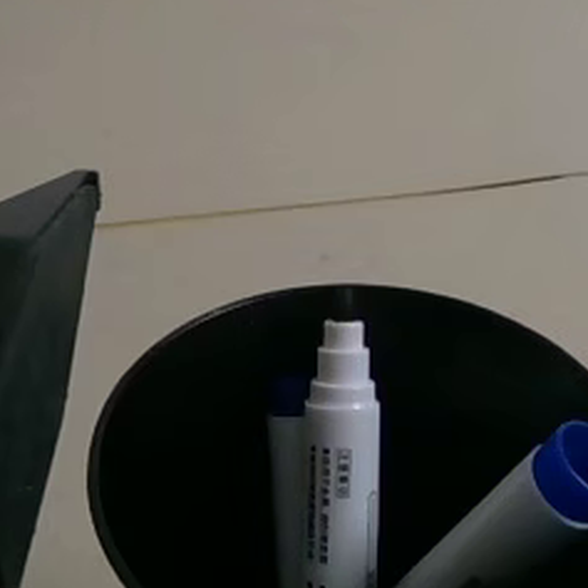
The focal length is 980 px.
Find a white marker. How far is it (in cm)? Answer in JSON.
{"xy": [338, 415], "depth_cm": 15.8}
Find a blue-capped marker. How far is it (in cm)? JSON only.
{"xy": [571, 480], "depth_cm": 14.2}
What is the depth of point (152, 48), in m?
0.57
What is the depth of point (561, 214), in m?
0.41
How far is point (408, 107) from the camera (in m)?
0.50
